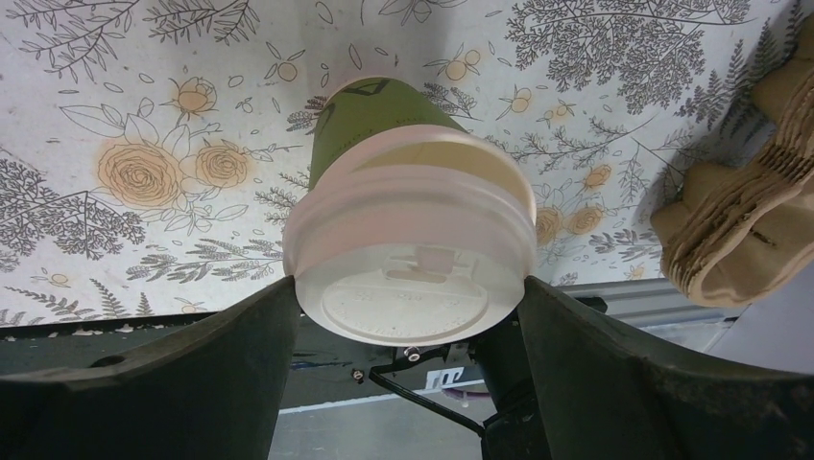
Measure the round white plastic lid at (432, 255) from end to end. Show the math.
True span ~ 8.1 cm
Edge pixels: (284, 255), (533, 255)
Span in pixels = 533 - 284 = 249 px
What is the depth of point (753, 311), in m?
0.47
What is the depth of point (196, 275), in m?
0.27
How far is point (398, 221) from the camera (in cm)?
11.6
